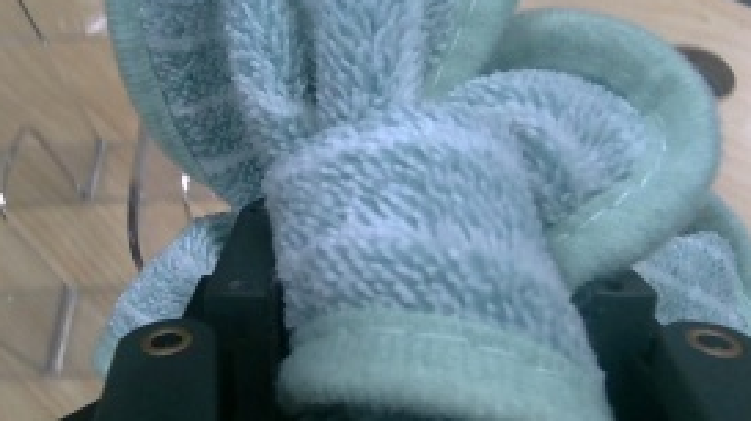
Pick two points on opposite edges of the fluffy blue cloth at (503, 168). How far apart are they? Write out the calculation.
Physical size ≈ 6.3 cm
Opposite edges: (277, 233), (713, 108)
Size in the image = sqrt((713 - 277)^2 + (233 - 108)^2) = 454 px
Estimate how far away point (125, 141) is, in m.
0.37
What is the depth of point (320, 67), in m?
0.08
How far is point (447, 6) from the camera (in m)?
0.08
